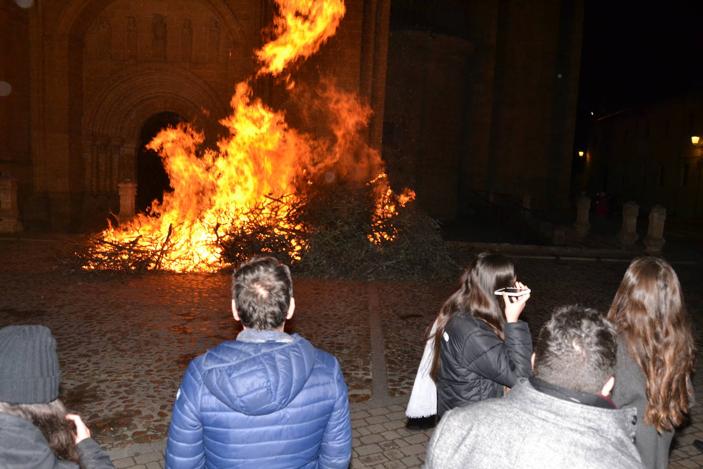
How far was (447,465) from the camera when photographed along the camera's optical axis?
1.66m

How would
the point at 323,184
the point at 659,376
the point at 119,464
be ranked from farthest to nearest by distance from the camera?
the point at 323,184
the point at 119,464
the point at 659,376

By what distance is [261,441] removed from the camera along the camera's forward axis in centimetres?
201

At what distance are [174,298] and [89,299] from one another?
1267mm

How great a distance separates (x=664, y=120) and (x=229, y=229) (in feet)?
108

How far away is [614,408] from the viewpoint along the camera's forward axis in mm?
1572

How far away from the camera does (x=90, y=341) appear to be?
6.41m

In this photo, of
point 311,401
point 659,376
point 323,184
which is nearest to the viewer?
point 311,401

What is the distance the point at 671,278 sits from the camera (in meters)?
2.52

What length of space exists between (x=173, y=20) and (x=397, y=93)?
30.7 feet

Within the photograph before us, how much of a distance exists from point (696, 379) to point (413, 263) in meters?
6.22

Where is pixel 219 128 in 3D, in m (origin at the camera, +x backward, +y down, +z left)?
(-17.72, -3.47, 4.34)

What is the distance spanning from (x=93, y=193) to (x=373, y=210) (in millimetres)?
11753

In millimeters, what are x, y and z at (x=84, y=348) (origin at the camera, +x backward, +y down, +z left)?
(-6164, 1301, 3049)

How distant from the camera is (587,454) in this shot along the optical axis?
1.47 meters

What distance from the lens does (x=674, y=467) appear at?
3971mm

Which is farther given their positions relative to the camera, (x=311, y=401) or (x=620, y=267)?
(x=620, y=267)

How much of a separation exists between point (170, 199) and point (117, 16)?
318 inches

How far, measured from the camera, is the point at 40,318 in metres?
7.29

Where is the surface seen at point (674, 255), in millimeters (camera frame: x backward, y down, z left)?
(-15930, 627, -9541)

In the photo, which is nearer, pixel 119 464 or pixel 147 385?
pixel 119 464

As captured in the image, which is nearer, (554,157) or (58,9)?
(58,9)

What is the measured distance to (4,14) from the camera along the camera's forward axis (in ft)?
54.9
